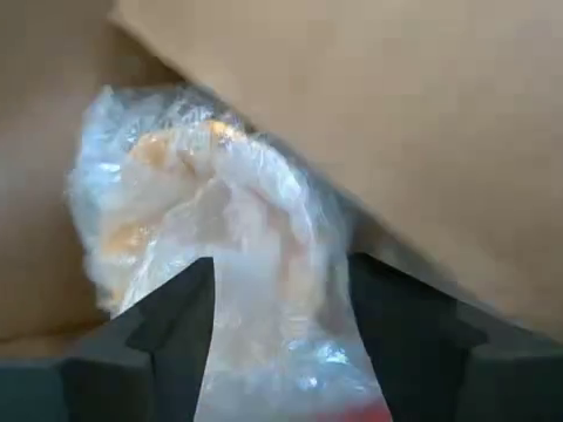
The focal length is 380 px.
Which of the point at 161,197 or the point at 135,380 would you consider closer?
the point at 135,380

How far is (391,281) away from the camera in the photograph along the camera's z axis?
0.089m

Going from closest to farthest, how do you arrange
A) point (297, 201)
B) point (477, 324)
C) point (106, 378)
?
point (106, 378) < point (477, 324) < point (297, 201)

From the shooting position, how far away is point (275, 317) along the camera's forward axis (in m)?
0.116

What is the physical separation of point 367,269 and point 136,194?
0.074 metres

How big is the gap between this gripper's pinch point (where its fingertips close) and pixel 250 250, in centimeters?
1.4

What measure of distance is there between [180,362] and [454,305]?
0.054m

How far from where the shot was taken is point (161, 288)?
0.079m

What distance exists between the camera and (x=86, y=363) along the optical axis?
35 millimetres

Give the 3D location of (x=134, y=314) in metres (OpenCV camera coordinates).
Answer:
(-0.027, 0.019, 0.067)

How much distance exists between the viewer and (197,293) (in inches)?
3.16

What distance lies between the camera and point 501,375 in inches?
2.13

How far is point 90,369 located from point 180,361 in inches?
1.34

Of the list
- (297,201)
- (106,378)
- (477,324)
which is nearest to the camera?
(106,378)

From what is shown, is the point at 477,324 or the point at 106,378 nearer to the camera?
the point at 106,378

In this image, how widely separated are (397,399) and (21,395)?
72 mm

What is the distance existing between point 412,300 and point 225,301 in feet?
0.192

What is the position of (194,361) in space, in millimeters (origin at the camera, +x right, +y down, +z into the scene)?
(-19, 32, 80)

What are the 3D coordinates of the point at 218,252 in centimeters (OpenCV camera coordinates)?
(-1.9, 1.3, 11.6)

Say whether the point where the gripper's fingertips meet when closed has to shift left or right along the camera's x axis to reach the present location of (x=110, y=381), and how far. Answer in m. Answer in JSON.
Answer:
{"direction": "left", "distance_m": 0.020}

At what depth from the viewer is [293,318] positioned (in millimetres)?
116

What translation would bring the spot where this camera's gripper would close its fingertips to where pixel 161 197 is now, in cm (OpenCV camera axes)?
(-4.0, -2.3, 1.0)

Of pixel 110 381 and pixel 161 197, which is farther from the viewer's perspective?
pixel 161 197

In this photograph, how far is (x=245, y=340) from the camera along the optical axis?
0.388 ft

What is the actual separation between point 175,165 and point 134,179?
1.5cm

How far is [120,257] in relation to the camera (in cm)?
12.2
